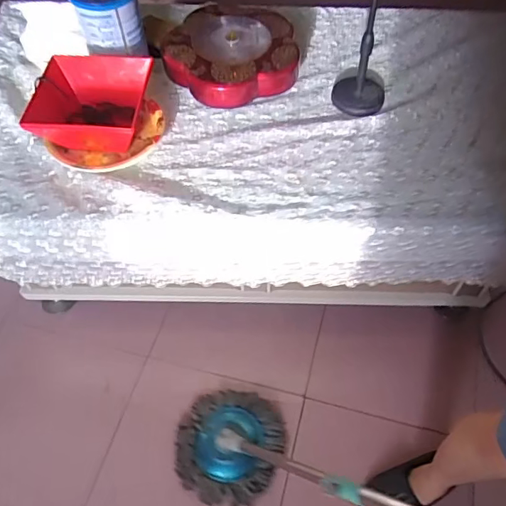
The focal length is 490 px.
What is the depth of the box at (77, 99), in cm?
95.8
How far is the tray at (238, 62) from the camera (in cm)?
105.1
